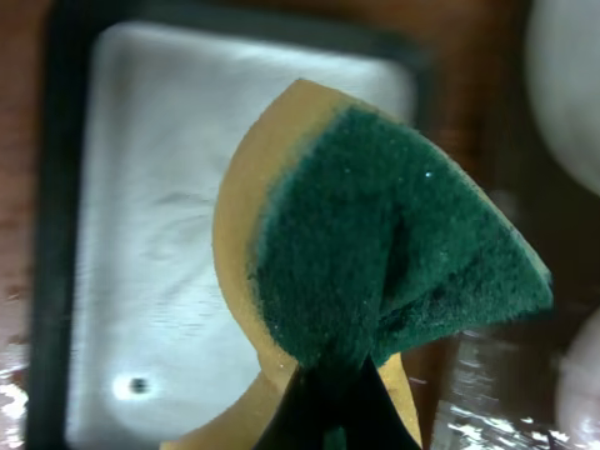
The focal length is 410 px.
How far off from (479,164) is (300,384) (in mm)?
209

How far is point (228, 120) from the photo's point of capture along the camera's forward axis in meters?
0.240

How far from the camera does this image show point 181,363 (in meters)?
0.256

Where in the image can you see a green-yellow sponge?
(376, 251)

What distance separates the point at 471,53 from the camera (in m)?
0.234

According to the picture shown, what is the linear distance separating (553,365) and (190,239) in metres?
0.246

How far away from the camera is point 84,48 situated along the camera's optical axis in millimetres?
238

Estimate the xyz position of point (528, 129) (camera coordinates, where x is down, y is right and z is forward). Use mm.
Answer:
(-59, 141, 237)

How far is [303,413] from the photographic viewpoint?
0.064m

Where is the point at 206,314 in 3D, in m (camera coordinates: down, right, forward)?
(0.054, -0.056, 0.253)

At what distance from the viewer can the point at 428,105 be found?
23.7 cm

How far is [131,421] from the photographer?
26.2cm

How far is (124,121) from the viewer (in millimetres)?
242

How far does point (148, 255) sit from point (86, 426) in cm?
11.6

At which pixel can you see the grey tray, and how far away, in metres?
[153, 225], 0.248 metres

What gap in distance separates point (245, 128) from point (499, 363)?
0.218 m
